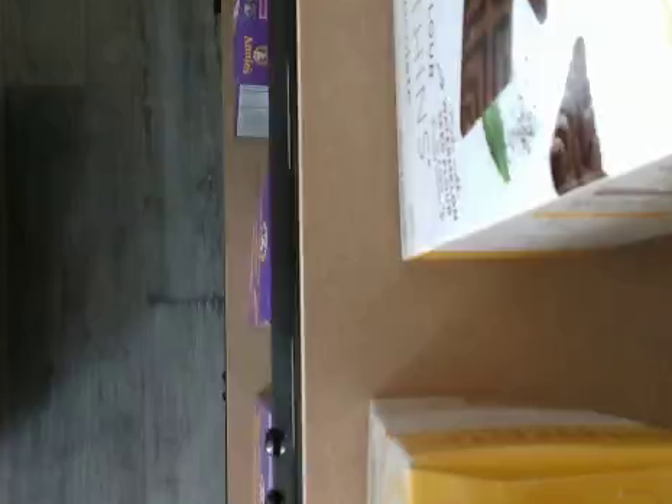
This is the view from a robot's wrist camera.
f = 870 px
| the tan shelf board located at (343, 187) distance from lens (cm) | 25.2 |
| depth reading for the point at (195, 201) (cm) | 97.4 |
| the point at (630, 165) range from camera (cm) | 11.7 |
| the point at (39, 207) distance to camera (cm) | 94.9 |
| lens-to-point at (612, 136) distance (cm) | 12.1 |
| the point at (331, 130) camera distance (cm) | 25.4 |
